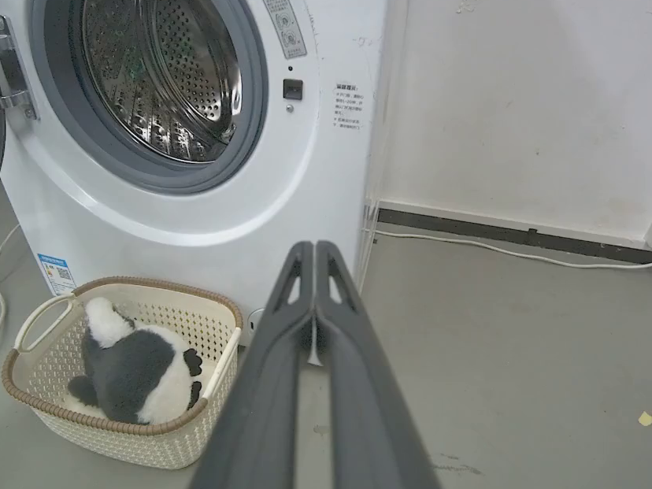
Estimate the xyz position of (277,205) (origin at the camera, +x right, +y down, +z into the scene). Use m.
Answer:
(-0.064, -0.053, 0.511)

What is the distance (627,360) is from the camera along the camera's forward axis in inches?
29.71

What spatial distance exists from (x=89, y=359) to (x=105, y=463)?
154 millimetres

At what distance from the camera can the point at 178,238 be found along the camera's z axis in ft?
1.938

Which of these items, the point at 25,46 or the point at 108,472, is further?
the point at 108,472

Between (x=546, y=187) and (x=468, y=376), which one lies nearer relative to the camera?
(x=468, y=376)

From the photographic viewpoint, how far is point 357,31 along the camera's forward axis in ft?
1.205

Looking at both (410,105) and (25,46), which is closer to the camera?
(25,46)

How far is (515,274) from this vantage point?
3.130 feet

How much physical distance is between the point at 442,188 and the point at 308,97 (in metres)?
0.663

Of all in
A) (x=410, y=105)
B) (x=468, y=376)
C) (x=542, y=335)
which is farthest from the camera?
(x=410, y=105)

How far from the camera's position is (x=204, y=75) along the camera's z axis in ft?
2.640

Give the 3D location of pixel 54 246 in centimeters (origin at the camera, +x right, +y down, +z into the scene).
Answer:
(-48.9, 0.4, 67.0)

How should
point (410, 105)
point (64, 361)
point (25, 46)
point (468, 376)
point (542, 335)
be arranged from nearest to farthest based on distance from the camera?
point (25, 46) < point (64, 361) < point (468, 376) < point (542, 335) < point (410, 105)

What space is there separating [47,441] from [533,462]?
729 millimetres

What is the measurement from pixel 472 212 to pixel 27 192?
3.186ft

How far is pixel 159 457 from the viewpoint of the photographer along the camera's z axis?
50.3 cm

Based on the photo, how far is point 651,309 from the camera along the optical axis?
86.6 centimetres

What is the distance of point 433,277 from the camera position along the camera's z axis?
932 millimetres

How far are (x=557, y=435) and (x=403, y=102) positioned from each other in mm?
721

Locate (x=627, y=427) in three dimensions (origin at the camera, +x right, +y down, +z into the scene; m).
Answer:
(0.489, 0.296, 0.643)

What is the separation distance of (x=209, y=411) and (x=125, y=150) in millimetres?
400

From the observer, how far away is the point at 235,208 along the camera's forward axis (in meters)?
0.543
